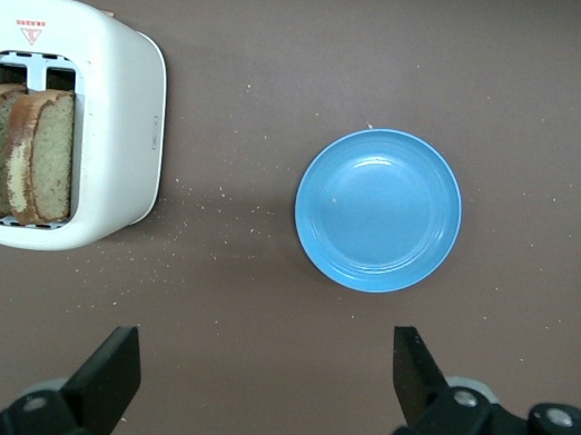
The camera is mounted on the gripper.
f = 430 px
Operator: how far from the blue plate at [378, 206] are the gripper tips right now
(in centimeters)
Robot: 38.5
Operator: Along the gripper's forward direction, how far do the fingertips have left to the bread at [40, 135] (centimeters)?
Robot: 15.8
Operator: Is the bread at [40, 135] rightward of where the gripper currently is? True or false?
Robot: false
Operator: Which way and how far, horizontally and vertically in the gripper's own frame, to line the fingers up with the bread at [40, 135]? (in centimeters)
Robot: 17.7 left, 7.6 up
